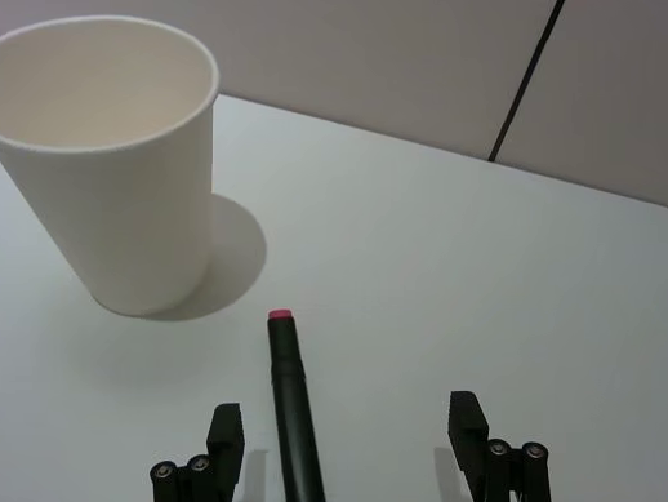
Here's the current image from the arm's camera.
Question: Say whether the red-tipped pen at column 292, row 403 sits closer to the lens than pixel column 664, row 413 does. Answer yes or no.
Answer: yes

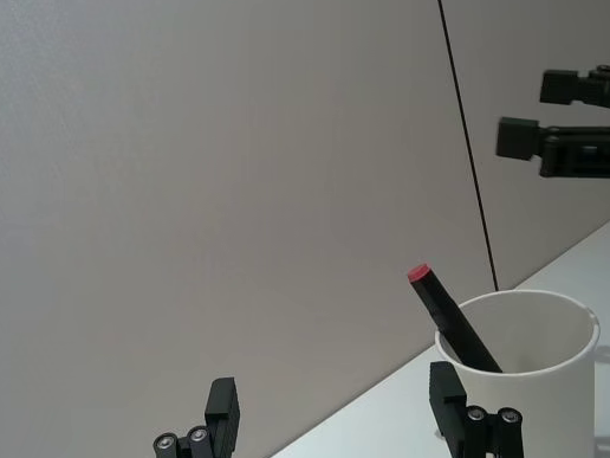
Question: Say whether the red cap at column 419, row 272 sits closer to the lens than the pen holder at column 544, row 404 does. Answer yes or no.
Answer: no

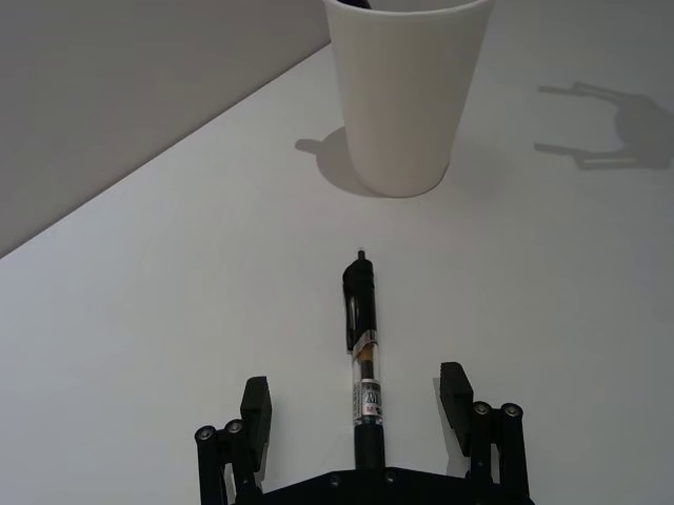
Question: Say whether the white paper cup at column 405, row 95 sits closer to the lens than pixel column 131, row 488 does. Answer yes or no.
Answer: no

